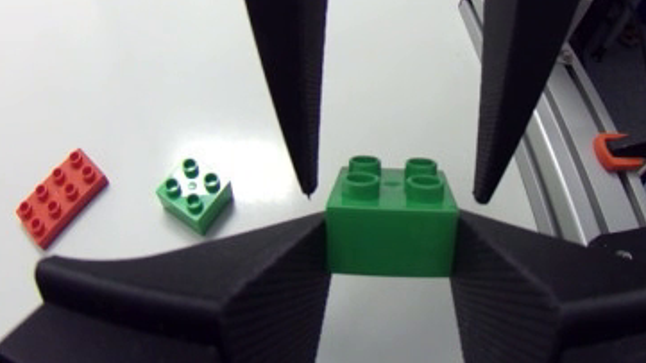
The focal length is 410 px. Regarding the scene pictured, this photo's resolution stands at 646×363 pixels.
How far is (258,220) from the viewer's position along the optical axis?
0.764 ft

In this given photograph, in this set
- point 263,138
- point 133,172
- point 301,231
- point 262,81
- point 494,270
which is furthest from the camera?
point 262,81

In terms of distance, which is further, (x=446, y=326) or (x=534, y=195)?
(x=534, y=195)

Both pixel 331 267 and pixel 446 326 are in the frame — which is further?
pixel 446 326

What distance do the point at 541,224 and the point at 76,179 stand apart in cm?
29.7

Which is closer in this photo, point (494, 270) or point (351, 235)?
point (494, 270)

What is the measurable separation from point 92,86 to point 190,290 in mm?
283

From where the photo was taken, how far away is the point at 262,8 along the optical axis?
9.7cm

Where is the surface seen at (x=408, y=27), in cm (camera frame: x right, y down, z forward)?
(7.6, -13.7, 34.0)

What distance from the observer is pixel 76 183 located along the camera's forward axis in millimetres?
218

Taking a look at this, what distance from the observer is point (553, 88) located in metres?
0.263

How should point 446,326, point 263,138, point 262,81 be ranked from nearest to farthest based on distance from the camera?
1. point 446,326
2. point 263,138
3. point 262,81

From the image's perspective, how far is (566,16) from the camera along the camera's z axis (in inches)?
3.33

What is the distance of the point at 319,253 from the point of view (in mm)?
91

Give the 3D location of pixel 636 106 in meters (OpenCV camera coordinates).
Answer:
(1.316, -0.269, 1.328)

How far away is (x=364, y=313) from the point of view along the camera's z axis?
21.1 cm

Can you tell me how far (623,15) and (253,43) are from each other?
183.8 cm

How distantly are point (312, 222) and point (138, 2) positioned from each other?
0.330m

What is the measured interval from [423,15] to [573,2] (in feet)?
0.962

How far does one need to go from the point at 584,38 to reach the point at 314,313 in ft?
6.452

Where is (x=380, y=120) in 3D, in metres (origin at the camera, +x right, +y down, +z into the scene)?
(0.040, -0.042, 0.279)

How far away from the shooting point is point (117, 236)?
21.6 cm

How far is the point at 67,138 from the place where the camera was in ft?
0.794
